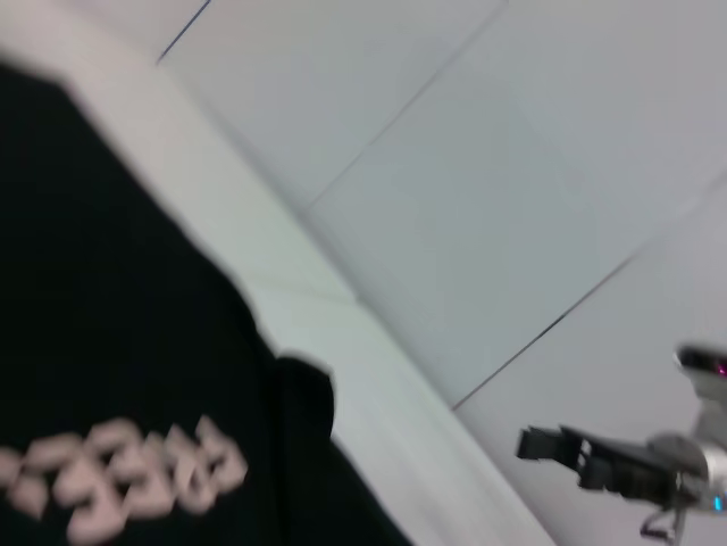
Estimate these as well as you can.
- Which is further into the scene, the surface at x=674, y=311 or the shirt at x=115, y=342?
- The surface at x=674, y=311.
